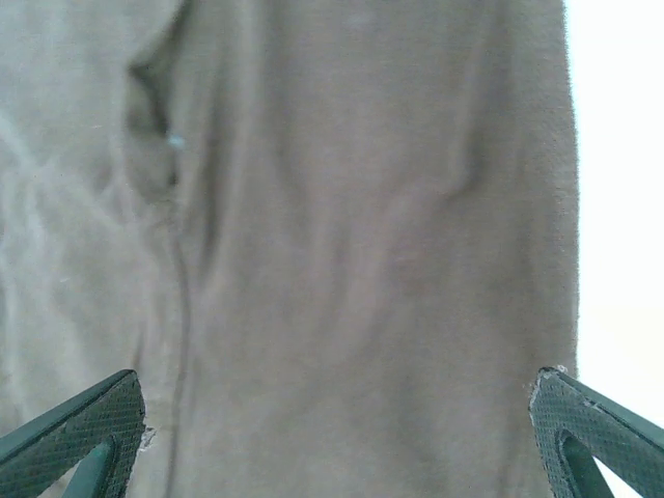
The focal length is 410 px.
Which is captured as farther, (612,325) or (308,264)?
(308,264)

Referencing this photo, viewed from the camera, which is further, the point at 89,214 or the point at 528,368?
the point at 89,214

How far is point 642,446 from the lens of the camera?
61 mm

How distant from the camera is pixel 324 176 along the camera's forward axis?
0.21m

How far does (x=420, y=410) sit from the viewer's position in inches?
7.82

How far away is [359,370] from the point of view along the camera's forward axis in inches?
8.30

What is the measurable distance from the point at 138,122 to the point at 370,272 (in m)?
0.18

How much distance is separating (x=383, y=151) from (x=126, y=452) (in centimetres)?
15.7

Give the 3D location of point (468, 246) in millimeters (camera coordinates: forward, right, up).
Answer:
(182, 62, 3)

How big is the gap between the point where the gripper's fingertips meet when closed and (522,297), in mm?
114

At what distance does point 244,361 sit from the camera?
0.793 feet

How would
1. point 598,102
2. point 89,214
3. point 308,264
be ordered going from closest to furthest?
point 598,102 < point 308,264 < point 89,214

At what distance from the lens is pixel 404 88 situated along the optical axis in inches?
7.38

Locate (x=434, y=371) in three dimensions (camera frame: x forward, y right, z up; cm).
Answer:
(19.4, 5.0, -5.7)

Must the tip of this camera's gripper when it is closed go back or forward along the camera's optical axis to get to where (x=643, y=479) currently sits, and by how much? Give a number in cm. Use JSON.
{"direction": "back", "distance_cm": 3.4}

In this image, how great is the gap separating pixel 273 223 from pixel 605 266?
0.512ft

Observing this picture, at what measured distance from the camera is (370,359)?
20.7 centimetres

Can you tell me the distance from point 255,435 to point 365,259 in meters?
0.13

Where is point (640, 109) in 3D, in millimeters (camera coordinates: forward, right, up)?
(152, 117, 54)

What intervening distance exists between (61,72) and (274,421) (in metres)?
0.28

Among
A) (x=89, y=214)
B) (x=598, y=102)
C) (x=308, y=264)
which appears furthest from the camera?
(x=89, y=214)

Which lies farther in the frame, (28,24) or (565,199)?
(28,24)

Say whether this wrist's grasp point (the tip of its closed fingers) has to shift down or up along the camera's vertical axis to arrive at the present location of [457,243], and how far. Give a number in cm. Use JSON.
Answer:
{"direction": "up", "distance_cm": 3.7}

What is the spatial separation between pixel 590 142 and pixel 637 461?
0.442ft

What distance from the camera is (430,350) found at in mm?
194

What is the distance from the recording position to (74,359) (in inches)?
12.22

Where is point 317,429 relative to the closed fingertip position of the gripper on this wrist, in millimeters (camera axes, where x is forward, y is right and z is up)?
(129, -9, -65)
